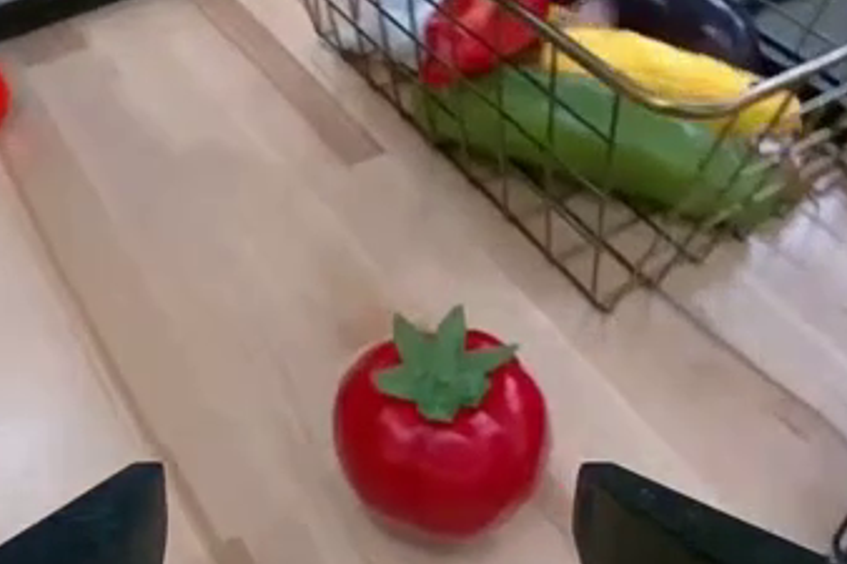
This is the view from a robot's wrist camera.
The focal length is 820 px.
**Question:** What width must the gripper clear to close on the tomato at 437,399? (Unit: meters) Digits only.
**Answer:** 0.065

